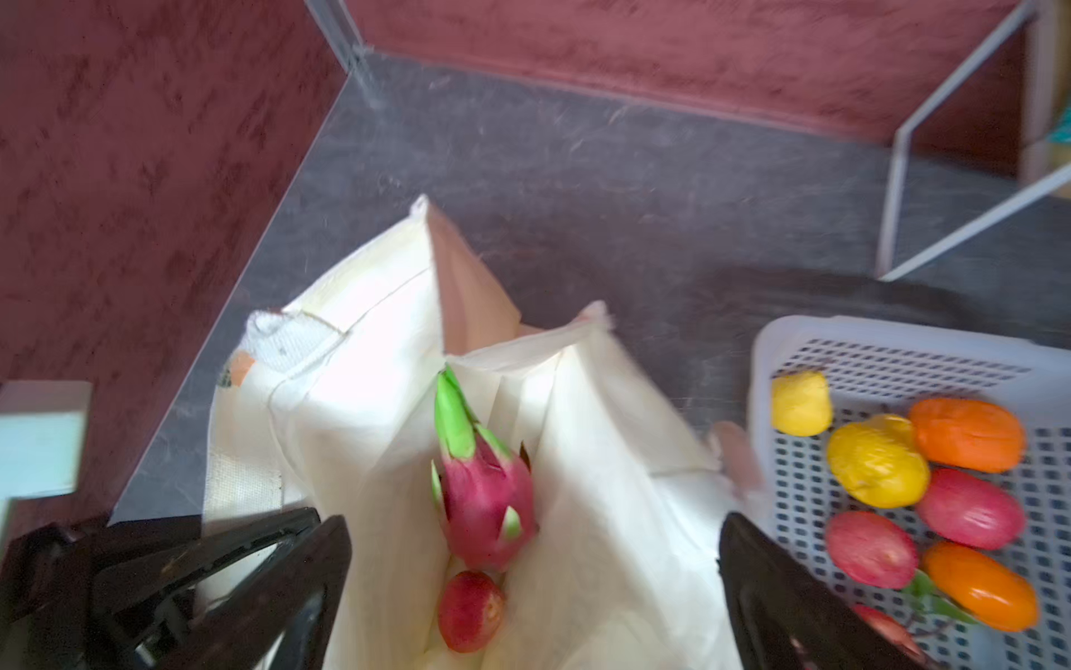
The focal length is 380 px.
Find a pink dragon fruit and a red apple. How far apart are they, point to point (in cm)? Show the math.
Pink dragon fruit: pixel (484, 510), depth ≈ 30.5 cm
Red apple: pixel (469, 609), depth ≈ 31.8 cm
Difference in the image plane ≈ 8.6 cm
Depth difference = 31.8 − 30.5 = 1.3 cm
Distance = √(difference in the image plane² + depth difference²) = √(8.6² + 1.3²) = 8.7 cm
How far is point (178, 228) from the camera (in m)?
0.472
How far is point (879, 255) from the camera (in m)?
0.428
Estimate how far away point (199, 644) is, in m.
0.060
